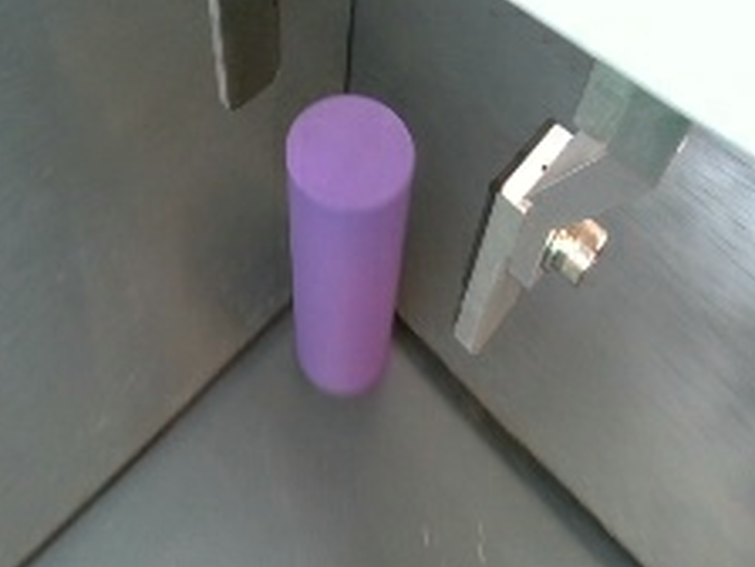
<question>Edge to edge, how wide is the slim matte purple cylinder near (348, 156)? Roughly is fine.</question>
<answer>4 cm</answer>
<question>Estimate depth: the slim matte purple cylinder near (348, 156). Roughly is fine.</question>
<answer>20 cm</answer>
